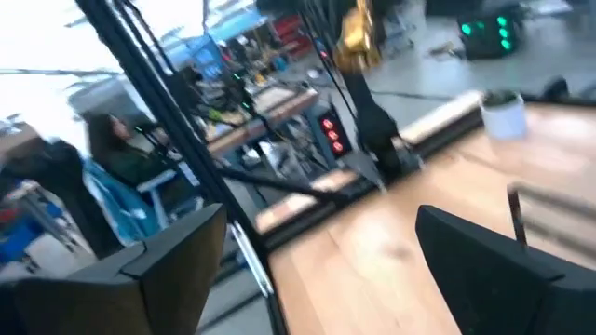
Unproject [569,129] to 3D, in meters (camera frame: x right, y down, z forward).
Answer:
(0.518, -0.067, 0.567)

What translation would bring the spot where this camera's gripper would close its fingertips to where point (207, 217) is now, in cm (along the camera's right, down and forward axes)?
(-3.7, -0.3, -1.8)

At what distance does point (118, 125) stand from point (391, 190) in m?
1.834

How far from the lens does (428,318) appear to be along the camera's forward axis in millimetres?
390

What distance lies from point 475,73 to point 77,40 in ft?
16.264

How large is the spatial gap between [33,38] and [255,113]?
3.882m

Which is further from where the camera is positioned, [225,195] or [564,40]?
[564,40]

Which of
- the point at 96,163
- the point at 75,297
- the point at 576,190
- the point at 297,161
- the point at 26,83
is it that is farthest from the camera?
the point at 26,83

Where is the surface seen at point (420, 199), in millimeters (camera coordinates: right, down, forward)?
(245, 67, 593)

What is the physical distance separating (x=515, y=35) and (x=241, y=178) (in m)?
3.788

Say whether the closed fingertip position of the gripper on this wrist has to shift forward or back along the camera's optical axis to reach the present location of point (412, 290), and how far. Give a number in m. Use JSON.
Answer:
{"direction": "forward", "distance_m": 0.325}

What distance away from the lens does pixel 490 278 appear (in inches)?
2.84

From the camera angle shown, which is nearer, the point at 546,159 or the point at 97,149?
the point at 546,159

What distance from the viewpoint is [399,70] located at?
4.420 metres

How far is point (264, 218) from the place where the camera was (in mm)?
797

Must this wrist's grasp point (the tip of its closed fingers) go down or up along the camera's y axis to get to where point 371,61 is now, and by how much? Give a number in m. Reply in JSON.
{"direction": "up", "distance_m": 0.147}

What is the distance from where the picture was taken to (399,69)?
446.3cm

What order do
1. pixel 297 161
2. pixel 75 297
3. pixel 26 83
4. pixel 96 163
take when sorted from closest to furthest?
pixel 75 297, pixel 96 163, pixel 297 161, pixel 26 83

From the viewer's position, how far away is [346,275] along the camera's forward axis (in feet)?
1.678

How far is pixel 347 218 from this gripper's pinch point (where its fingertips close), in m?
0.554

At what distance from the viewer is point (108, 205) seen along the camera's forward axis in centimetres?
199.2

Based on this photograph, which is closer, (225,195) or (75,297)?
(75,297)

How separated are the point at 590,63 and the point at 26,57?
239.85 inches

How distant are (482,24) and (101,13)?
148.82 inches

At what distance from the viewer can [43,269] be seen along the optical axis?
3597 mm

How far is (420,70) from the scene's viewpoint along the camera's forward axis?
4.056 meters

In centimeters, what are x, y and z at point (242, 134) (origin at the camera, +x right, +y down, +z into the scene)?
(-31.7, -18.3, 178.8)
